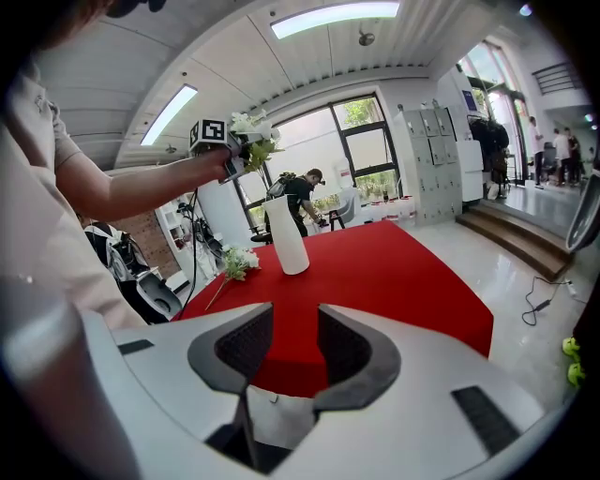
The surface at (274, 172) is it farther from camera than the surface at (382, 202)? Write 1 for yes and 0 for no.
1
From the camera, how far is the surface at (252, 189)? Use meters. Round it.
3.3 m.
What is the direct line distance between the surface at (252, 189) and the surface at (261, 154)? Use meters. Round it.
3.2 m.
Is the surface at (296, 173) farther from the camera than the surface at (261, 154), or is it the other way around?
The surface at (296, 173).
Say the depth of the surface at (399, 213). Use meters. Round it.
2.1 m.
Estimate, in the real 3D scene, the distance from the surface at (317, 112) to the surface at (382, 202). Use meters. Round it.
2.2 m.
